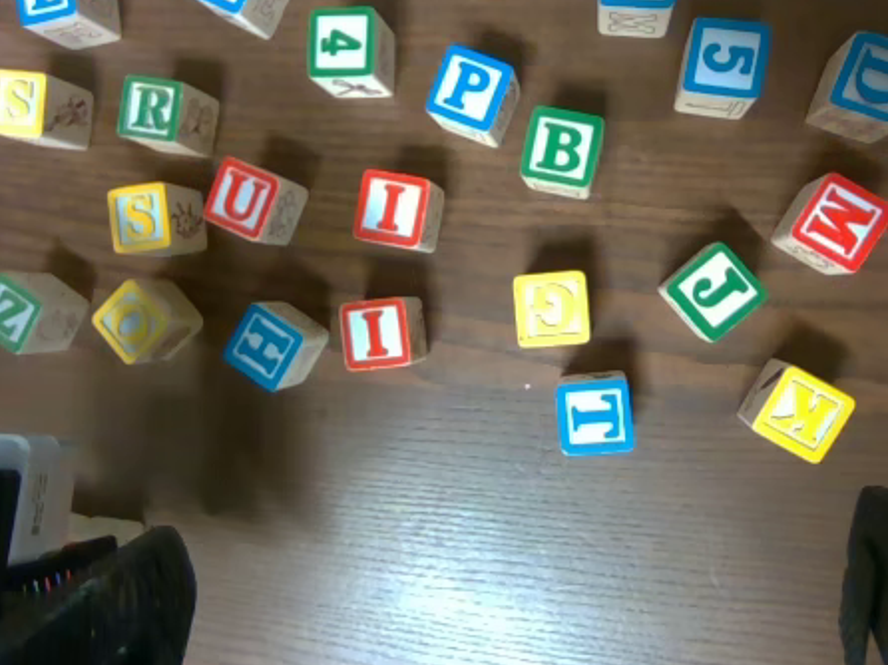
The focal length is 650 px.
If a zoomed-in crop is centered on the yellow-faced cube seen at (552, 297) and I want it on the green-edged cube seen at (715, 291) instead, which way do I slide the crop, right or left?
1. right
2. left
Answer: 1
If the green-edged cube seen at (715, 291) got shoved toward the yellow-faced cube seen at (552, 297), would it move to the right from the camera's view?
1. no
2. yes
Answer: 1
